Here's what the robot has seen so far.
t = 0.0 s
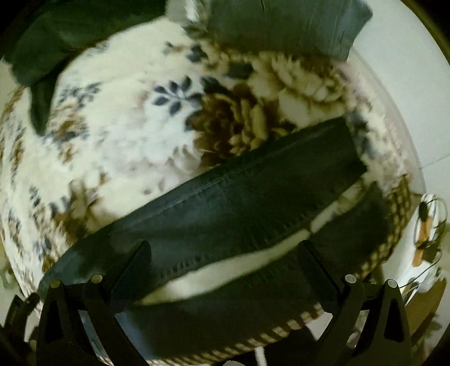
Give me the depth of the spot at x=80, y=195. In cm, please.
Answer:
28.6cm
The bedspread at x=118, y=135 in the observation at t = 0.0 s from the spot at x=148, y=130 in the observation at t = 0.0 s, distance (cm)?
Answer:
7.0cm
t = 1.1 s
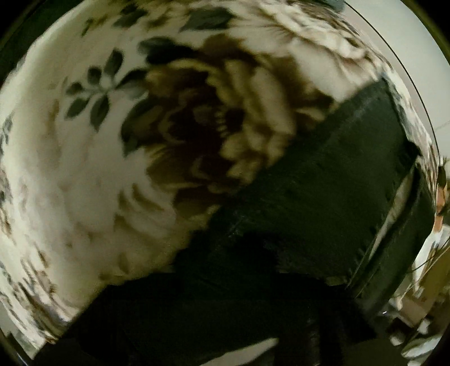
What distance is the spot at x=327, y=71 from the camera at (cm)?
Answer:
12.1cm
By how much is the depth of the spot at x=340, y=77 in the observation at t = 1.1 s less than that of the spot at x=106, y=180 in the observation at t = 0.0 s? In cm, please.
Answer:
16.4cm
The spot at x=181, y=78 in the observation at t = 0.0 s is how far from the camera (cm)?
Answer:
27.5cm
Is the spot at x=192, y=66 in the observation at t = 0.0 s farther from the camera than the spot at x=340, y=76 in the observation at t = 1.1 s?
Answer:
yes
